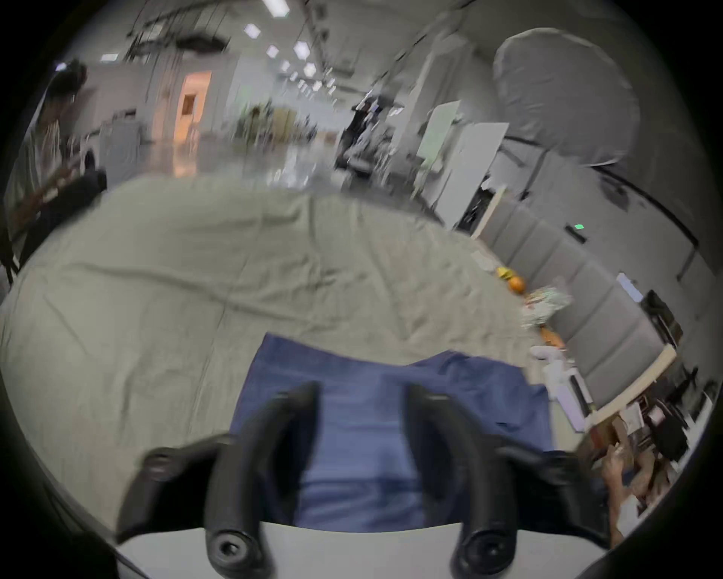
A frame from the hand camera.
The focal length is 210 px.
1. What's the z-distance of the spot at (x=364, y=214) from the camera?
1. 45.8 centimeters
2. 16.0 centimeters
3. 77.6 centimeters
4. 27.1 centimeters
3
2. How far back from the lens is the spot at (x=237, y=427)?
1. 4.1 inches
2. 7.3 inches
2
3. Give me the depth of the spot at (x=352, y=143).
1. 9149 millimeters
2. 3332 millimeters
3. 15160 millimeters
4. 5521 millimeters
2
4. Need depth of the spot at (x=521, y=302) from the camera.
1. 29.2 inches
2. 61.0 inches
1
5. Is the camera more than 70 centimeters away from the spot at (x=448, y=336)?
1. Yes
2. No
2
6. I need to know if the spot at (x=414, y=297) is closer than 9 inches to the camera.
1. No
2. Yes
1
